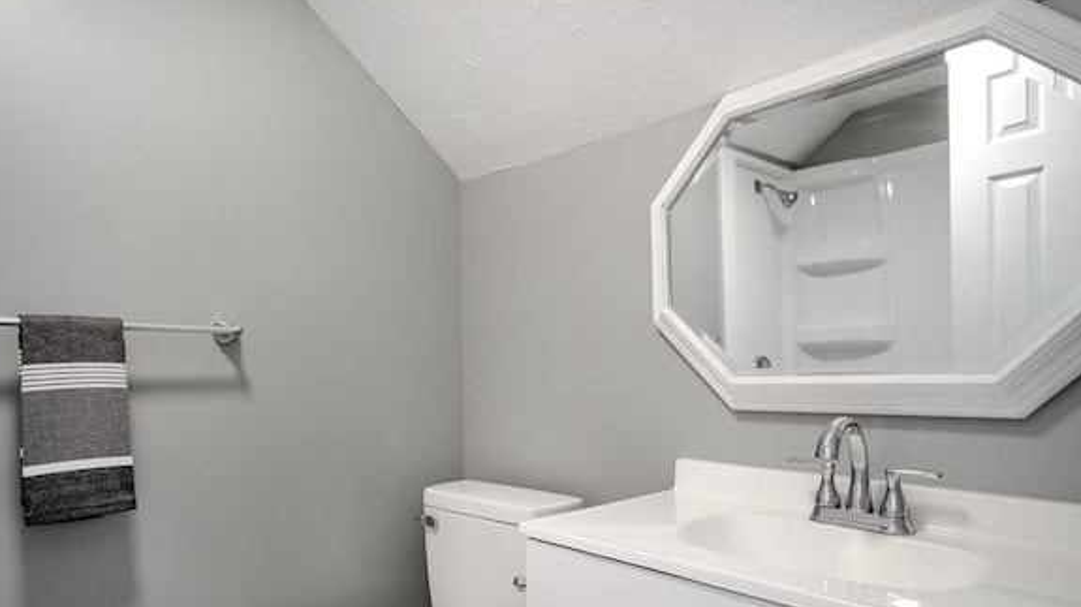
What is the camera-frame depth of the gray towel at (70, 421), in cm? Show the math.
Edge pixels: (67, 315), (79, 520)
True span across the line of sight ≈ 39.0 cm
Span in the image = sqrt((79 - 67)^2 + (520 - 315)^2) = 205 px
Focal length ≈ 600 px
Depth = focal length * true span / span in the image = 600 * 39.0 / 205 = 114.1 cm
